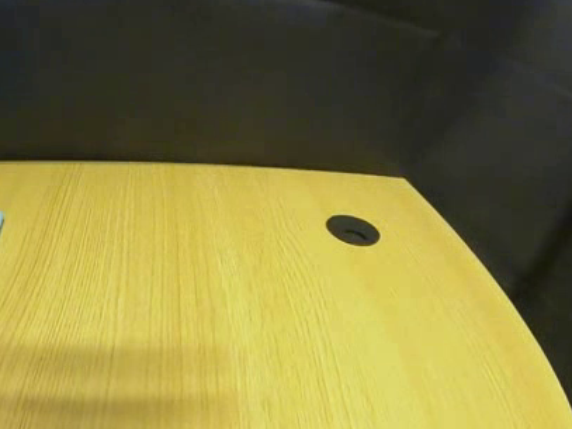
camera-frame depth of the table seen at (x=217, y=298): 29.5 centimeters
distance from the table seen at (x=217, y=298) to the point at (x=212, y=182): 18.9 centimeters
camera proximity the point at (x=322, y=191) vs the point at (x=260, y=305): the point at (x=260, y=305)
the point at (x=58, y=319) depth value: 24.2 centimeters
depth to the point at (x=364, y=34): 43.3 centimeters
